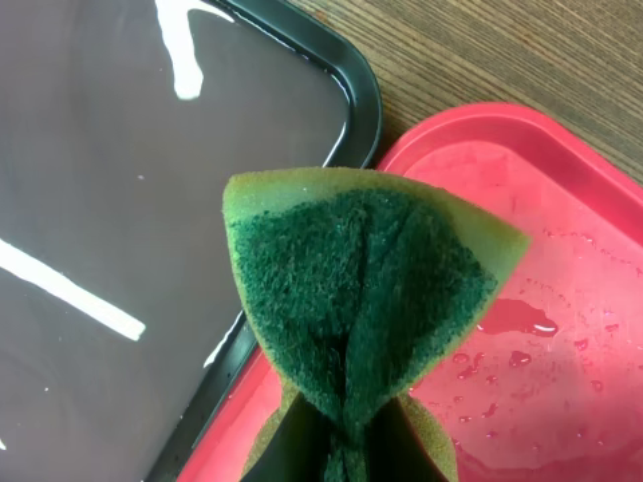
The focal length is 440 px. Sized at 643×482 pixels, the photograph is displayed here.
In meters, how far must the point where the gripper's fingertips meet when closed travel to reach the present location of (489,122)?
0.114

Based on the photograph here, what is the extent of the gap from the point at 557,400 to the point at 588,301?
0.174 feet

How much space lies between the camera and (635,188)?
16.2 cm

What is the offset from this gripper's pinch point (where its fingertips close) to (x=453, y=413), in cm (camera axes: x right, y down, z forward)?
(5.9, 5.0, 11.1)

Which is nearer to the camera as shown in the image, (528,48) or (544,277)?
(528,48)

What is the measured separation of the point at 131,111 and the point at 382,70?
0.097 metres

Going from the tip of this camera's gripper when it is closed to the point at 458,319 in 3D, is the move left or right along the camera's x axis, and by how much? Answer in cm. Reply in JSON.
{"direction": "right", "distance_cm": 1.9}

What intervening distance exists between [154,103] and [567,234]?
0.577ft

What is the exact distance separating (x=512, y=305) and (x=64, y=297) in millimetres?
195

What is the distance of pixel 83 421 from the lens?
209 millimetres

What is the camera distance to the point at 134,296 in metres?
0.191

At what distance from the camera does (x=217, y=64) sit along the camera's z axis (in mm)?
164

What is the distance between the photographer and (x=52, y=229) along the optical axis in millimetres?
183

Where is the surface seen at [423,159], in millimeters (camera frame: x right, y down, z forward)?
(41, -32, 172)

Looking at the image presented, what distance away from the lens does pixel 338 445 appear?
0.065 meters

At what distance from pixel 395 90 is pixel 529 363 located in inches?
5.46

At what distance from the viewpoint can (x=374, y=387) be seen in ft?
0.237

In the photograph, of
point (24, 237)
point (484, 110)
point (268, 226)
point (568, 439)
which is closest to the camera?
point (268, 226)

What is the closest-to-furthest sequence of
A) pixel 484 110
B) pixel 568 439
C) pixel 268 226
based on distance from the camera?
pixel 268 226 < pixel 484 110 < pixel 568 439

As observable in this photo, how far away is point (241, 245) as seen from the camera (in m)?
0.082

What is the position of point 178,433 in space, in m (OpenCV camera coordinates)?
(-0.067, 0.090, 0.208)

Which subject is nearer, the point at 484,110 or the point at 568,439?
the point at 484,110

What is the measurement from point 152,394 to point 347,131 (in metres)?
0.148

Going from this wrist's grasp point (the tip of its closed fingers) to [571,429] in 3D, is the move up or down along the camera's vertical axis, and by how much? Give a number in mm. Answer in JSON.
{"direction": "down", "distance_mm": 60}

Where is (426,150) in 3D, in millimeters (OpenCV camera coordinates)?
(41, -35, 168)

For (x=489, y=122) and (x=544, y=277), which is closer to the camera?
(x=489, y=122)

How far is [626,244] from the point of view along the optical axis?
0.592 feet
